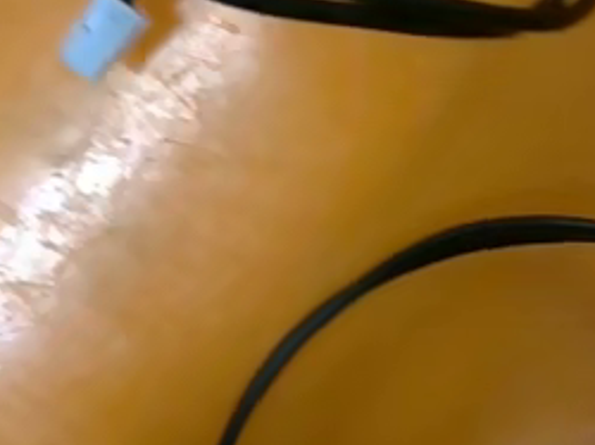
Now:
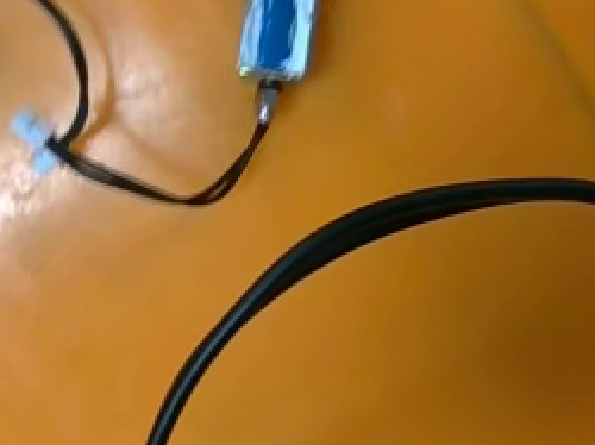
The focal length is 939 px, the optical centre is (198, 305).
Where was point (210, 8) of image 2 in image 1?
out of view
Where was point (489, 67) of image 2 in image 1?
out of view
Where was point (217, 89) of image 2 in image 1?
out of view
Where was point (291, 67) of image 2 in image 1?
out of view
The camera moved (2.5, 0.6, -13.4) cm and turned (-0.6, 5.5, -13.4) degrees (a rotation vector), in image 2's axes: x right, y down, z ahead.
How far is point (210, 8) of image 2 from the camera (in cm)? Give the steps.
Same point in image 1: out of view, so can't triangulate
Depth ≈ 21.9 cm
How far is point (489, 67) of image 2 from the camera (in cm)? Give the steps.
Same point in image 1: out of view, so can't triangulate
Depth ≈ 21.7 cm
